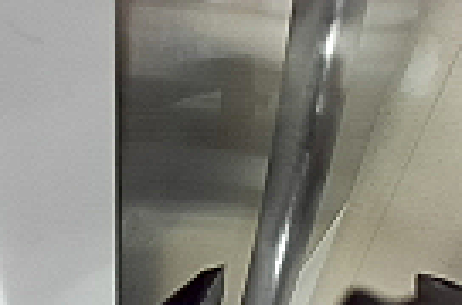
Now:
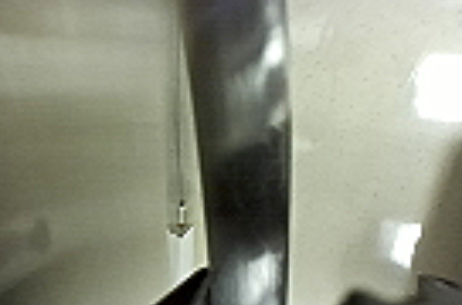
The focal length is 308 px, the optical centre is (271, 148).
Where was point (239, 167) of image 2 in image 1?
moved
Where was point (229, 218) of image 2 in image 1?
moved
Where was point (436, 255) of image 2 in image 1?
out of view
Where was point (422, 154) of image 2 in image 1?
out of view
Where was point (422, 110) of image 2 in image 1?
out of view
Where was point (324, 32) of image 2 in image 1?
out of view
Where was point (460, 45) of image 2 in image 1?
out of view
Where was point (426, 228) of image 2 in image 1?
out of view
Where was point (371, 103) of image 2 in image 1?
out of view
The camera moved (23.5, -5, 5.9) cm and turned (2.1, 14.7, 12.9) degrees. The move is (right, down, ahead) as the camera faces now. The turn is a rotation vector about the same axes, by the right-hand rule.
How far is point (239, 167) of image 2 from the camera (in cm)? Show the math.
Match in image 1: it moved, so can't triangulate
Depth by eye ≈ 10.9 cm
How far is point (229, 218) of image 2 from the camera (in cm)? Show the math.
Match in image 1: it moved, so can't triangulate
Depth by eye ≈ 11.8 cm
